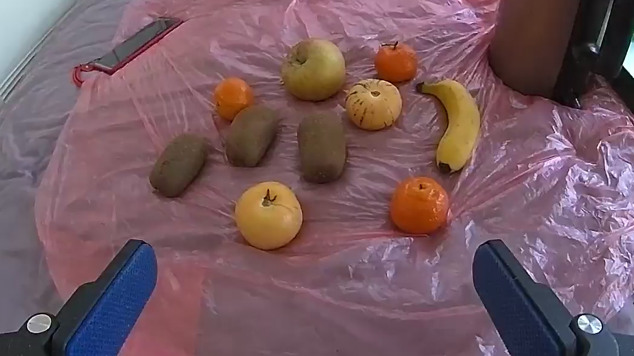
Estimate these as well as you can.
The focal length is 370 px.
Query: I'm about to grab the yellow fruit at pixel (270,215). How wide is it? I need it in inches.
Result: about 2.0 inches
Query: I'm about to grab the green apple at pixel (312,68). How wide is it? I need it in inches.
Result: about 2.7 inches
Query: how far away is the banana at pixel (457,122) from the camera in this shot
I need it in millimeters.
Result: about 326 millimeters
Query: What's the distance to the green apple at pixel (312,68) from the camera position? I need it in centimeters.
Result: about 37.6 centimeters
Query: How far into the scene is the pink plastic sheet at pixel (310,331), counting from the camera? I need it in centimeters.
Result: about 21.3 centimeters
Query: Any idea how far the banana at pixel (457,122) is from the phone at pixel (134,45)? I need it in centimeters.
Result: about 50.1 centimeters
